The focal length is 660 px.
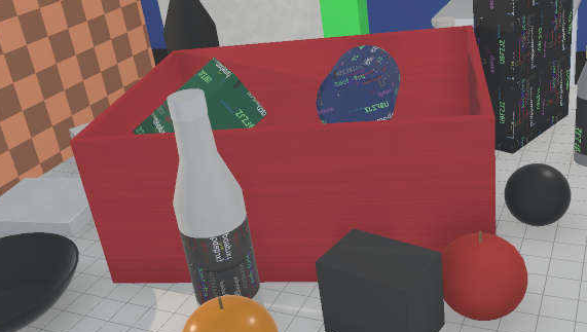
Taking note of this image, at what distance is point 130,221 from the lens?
2.209ft

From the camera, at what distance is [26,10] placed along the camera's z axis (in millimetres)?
1106

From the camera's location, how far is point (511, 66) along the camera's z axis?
0.81 meters

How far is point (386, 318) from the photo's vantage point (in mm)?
537

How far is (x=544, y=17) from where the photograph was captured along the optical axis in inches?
32.65

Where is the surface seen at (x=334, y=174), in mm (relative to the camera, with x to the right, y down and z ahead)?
(38, 8, 607)

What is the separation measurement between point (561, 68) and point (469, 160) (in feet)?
1.33

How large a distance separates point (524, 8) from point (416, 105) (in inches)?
7.05

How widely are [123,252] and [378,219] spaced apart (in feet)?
0.89

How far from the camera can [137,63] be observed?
4.480 feet

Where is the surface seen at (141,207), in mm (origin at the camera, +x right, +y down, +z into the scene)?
(-153, 41, 663)

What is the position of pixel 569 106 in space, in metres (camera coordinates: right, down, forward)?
(0.410, -0.089, 0.971)

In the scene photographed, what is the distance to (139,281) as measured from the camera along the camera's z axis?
2.321 feet

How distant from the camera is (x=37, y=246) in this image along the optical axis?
749mm

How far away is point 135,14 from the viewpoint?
4.422 feet
